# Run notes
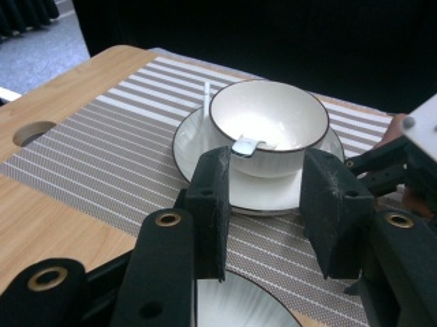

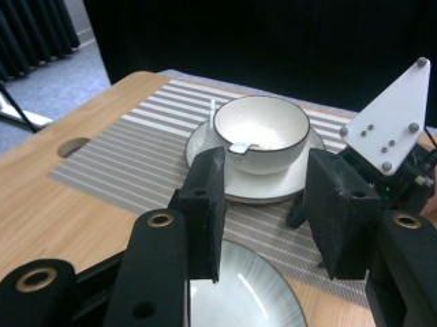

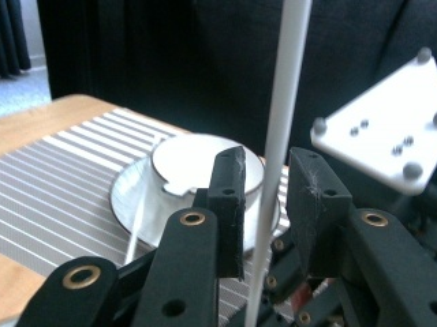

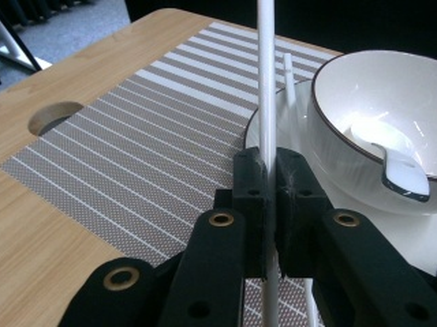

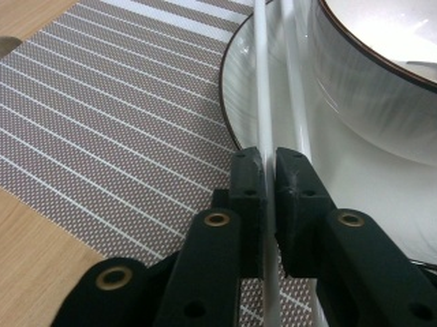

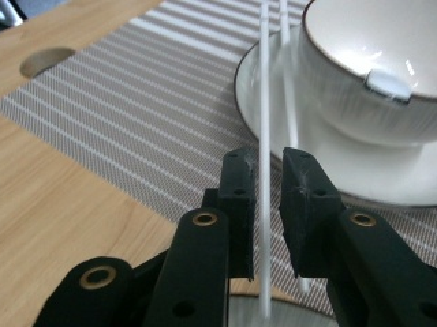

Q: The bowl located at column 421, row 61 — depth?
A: 18.6 cm
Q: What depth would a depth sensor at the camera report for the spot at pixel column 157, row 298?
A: 5.0 cm
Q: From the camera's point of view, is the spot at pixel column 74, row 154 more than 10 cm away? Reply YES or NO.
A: YES
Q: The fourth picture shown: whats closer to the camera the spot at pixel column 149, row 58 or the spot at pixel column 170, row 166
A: The spot at pixel column 170, row 166
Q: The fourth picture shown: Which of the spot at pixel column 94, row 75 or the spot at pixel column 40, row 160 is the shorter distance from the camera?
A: The spot at pixel column 40, row 160
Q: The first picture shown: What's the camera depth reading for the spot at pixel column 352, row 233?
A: 7.4 cm
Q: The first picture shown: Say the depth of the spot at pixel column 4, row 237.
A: 27.1 cm
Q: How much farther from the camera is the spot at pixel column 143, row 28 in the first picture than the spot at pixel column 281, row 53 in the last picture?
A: 119.6 cm
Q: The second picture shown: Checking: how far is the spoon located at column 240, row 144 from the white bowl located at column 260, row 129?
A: 10.2 cm
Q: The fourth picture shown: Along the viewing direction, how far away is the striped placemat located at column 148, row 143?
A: 25.0 cm
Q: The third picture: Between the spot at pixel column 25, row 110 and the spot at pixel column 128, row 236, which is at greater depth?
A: The spot at pixel column 25, row 110
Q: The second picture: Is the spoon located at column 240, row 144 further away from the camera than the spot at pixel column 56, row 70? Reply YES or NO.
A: NO
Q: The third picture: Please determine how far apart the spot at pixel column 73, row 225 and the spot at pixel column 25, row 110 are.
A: 28.2 cm
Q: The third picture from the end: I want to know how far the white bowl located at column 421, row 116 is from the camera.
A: 19.1 cm
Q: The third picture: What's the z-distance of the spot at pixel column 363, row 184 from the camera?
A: 14.9 cm
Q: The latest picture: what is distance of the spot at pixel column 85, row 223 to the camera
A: 17.7 cm
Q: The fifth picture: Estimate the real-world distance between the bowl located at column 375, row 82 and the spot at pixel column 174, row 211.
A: 10.2 cm
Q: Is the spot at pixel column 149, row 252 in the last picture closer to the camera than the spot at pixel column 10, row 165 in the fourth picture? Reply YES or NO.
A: YES
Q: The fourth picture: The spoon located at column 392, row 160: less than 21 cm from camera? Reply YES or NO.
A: YES
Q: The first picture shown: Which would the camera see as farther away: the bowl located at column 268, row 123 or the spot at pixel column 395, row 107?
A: The spot at pixel column 395, row 107
